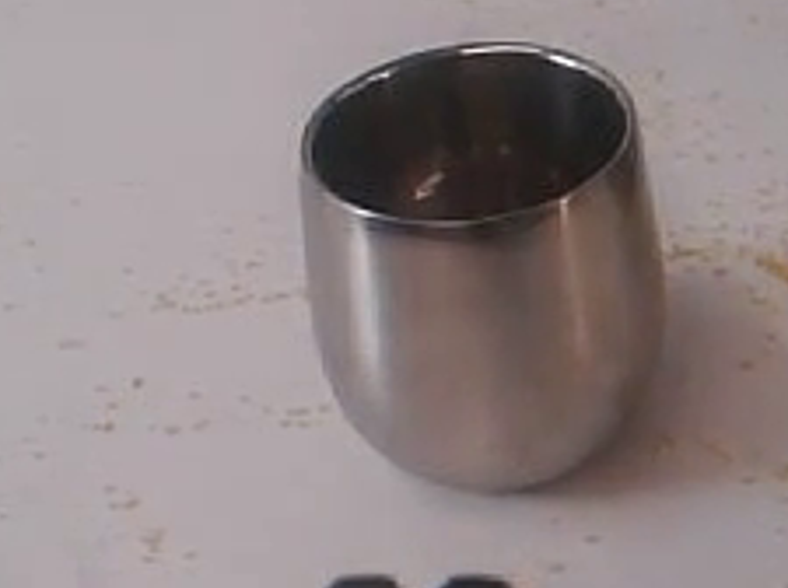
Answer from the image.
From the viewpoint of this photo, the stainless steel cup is thirty-one centimetres away.
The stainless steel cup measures seven centimetres across.
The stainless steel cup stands seven centimetres high.
